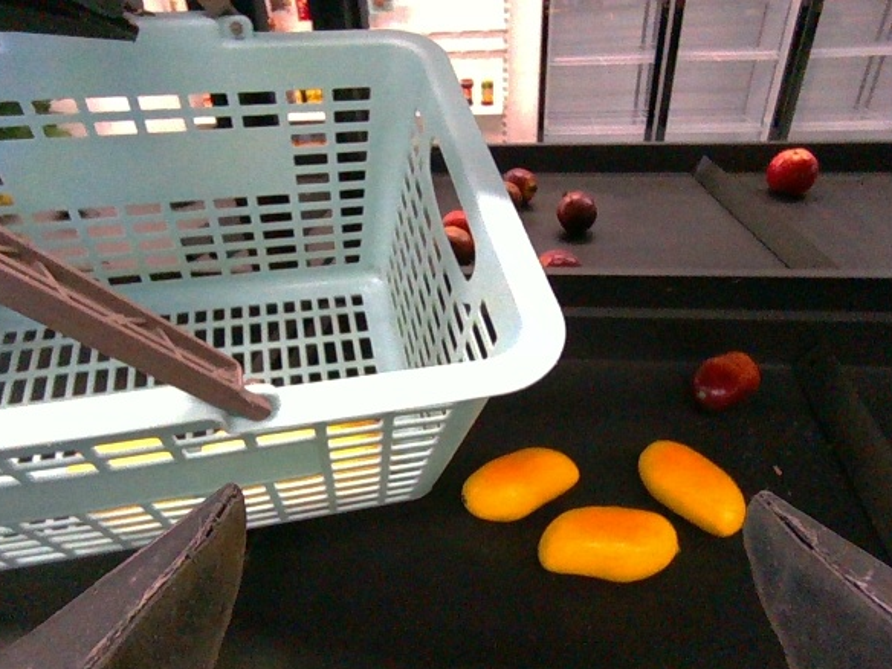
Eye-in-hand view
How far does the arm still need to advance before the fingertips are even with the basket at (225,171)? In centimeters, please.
Approximately 35.3 cm.
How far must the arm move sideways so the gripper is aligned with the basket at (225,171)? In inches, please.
I'd say 6.3 in to the left.
